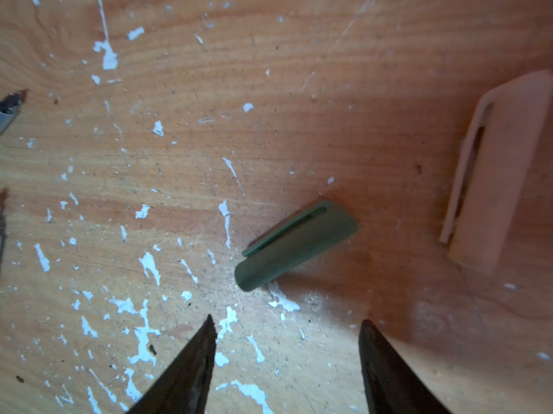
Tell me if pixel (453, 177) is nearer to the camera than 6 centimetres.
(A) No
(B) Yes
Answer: A
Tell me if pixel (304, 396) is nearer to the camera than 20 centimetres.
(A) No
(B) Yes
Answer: B
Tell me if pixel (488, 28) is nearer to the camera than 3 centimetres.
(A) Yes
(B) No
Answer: B
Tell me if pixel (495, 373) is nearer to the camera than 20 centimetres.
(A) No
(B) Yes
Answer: B
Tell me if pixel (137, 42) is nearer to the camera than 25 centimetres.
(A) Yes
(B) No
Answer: A
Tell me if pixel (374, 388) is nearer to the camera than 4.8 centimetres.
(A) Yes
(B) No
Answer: B
